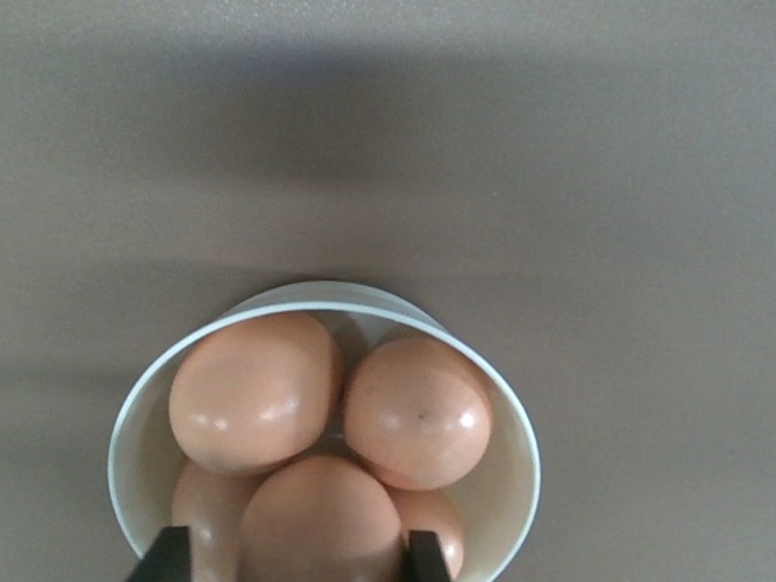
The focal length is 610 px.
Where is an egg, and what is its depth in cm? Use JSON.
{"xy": [320, 565], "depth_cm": 13.5}
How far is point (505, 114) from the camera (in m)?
0.17
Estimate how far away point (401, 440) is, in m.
0.15
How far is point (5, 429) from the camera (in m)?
0.21
